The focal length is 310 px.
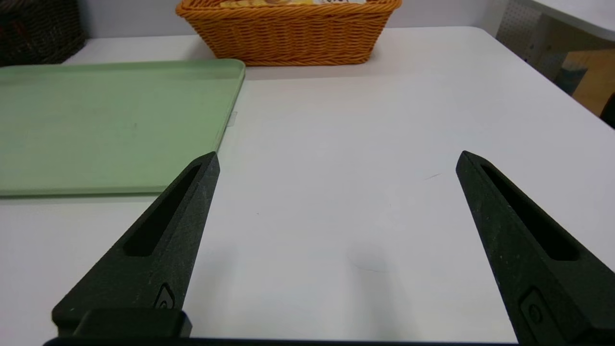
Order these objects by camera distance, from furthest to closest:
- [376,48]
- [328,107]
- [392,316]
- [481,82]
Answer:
1. [376,48]
2. [481,82]
3. [328,107]
4. [392,316]

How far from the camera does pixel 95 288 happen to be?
6.3 centimetres

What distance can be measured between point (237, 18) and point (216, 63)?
0.077 meters

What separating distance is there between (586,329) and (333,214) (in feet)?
0.605

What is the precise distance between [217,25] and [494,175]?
1.297 feet

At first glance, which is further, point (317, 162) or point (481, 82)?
point (481, 82)

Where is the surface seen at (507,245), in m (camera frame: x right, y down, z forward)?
(0.054, 0.019, 0.084)

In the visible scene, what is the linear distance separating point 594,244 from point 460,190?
0.301ft

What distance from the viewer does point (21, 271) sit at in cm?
21.0

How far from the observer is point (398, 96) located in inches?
14.59

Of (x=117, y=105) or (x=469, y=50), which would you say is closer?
(x=117, y=105)

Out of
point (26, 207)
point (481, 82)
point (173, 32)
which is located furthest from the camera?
point (173, 32)

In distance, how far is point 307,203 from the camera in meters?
0.250

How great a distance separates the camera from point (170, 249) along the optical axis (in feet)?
0.252

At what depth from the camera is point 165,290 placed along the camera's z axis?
7.3cm

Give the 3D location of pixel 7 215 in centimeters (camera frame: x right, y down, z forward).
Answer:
(-24.1, 3.2, 24.7)

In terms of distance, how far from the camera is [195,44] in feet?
1.731

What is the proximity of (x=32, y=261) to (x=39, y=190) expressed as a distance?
7.5cm

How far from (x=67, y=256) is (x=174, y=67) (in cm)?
30.7

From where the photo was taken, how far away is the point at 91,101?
14.68 inches

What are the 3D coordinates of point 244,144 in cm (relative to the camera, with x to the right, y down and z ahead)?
(-6.5, -3.0, 30.8)

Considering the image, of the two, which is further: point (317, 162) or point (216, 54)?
point (216, 54)

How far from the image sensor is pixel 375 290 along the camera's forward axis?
7.71 inches
